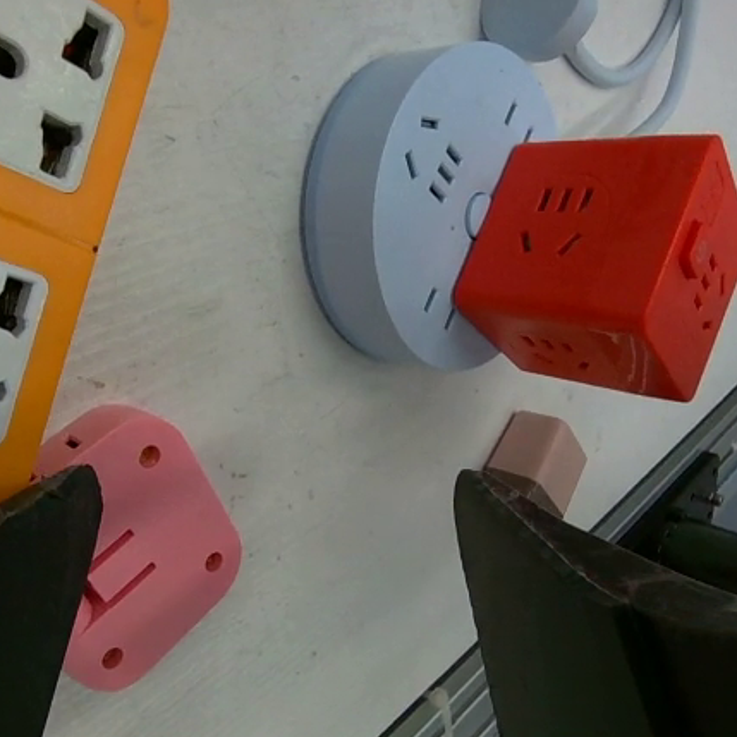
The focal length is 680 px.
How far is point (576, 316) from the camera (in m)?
0.18
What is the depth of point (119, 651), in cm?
17.6
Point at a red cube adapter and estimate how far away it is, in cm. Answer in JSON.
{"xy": [607, 260], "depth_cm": 18.1}
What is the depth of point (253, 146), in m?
0.18
